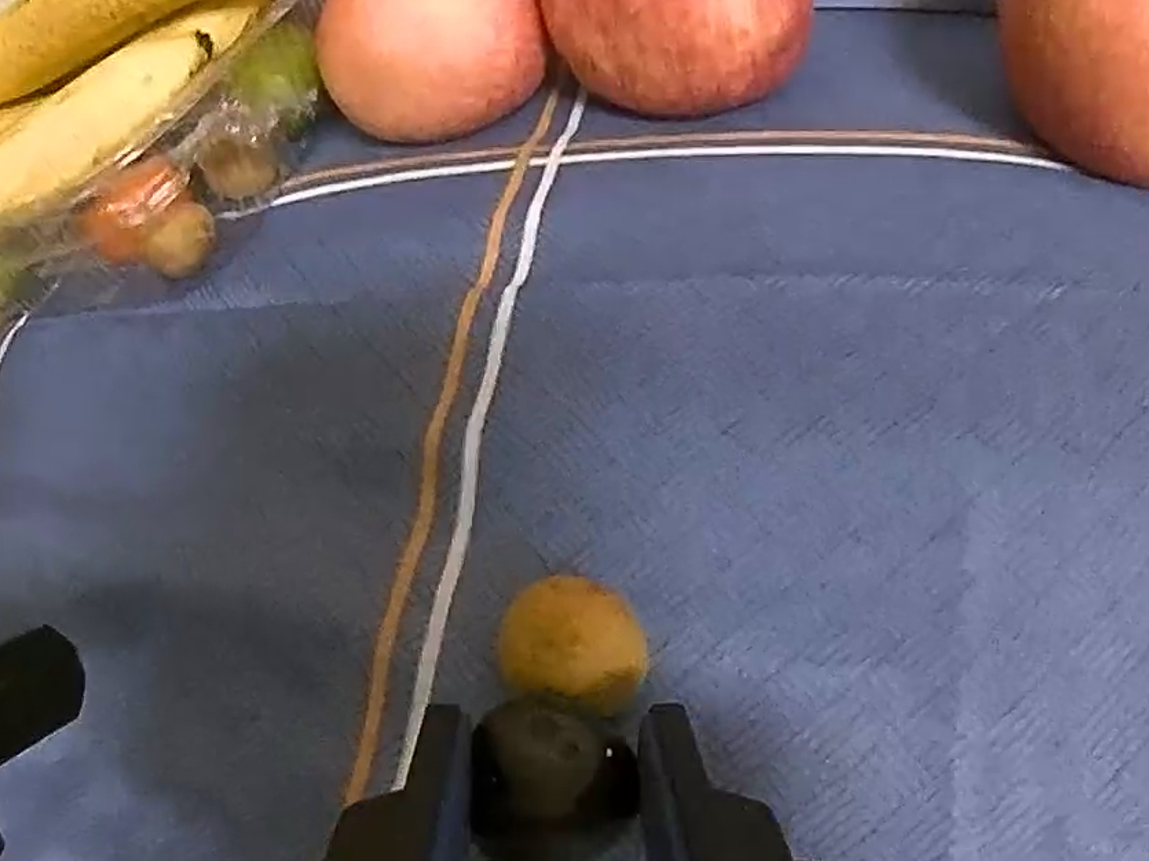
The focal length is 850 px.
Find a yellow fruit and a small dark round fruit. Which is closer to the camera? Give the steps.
Yellow fruit: at (567, 638), depth ~ 13.8 cm
Small dark round fruit: at (552, 775), depth ~ 11.5 cm
Depths: 11.5 < 13.8
Answer: small dark round fruit
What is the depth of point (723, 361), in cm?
17.7
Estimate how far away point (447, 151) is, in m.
0.24
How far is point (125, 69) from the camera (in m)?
0.21
